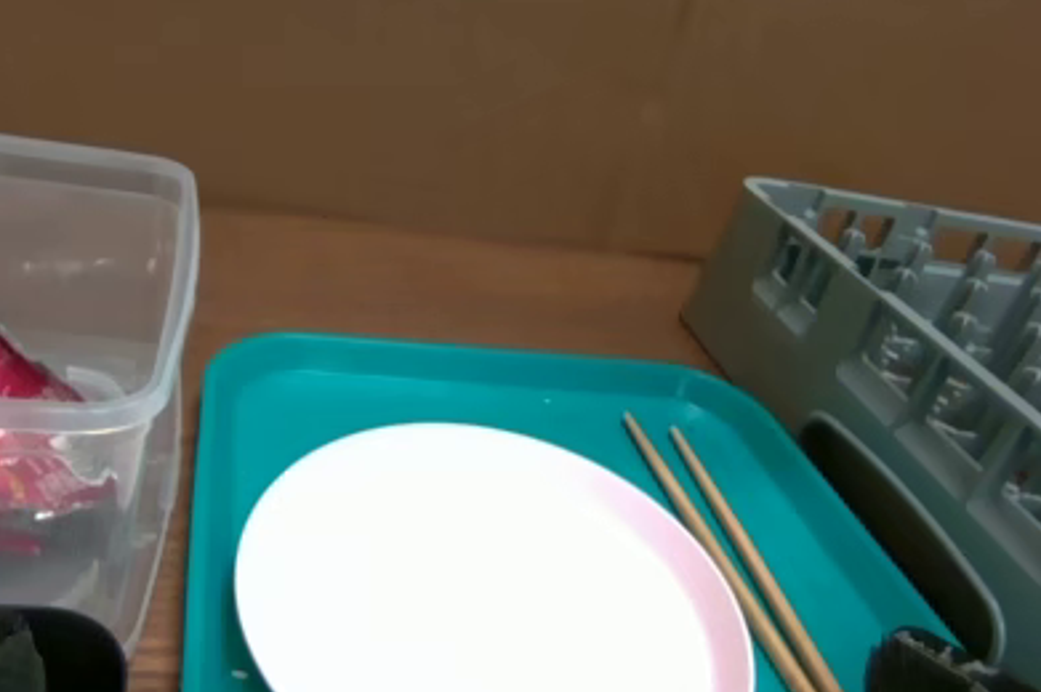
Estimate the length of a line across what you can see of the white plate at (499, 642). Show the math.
Actual size ≈ 18.2 cm
Edge pixels: (243, 626), (744, 626)
Size in the image = 744 - 243 = 501 px
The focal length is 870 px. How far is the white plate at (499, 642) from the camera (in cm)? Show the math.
Depth = focal length × actual size / size in the image = 870 × 18.2 / 501 = 31.6 cm
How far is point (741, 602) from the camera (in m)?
0.357
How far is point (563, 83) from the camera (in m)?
0.598
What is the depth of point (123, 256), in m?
0.372
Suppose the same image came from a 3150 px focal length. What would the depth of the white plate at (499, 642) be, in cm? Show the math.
Depth = focal length × actual size / size in the image = 3150 × 18.2 / 501 = 114.4 cm
